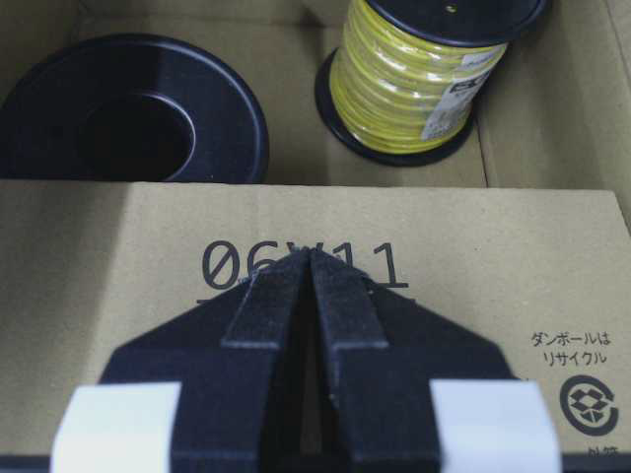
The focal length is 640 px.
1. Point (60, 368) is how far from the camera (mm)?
Somewhere near 147 millimetres.
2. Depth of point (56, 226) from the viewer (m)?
I'd estimate 0.163 metres.
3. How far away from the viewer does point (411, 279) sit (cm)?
15.9 centimetres, roughly.
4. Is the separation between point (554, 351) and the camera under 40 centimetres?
yep
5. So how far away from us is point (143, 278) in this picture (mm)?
It's about 157 millimetres away.
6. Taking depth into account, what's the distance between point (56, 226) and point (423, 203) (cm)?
Roughly 9.4 centimetres in a straight line.
